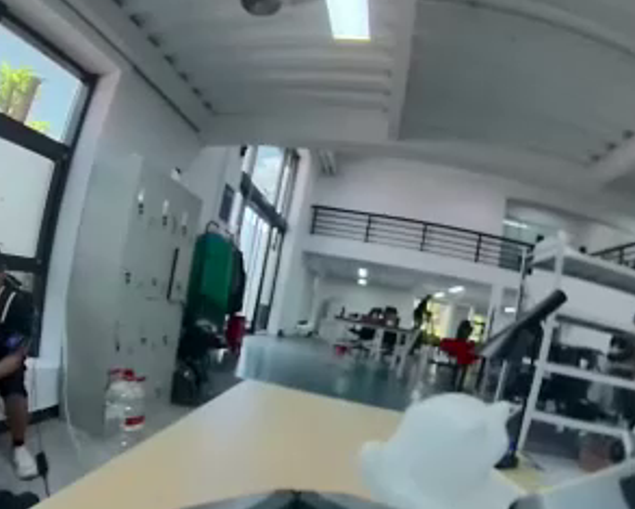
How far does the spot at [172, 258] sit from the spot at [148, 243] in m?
approximately 0.31 meters
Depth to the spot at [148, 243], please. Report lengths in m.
approximately 2.04 meters
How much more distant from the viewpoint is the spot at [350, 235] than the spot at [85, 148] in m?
approximately 3.51 meters
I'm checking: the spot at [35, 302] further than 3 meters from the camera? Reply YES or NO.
NO
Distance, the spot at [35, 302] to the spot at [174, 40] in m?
approximately 2.15 meters
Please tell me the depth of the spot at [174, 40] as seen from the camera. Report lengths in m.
approximately 2.21 meters
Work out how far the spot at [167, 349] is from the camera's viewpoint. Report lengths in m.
approximately 2.35 meters
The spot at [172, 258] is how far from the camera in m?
approximately 2.33 meters
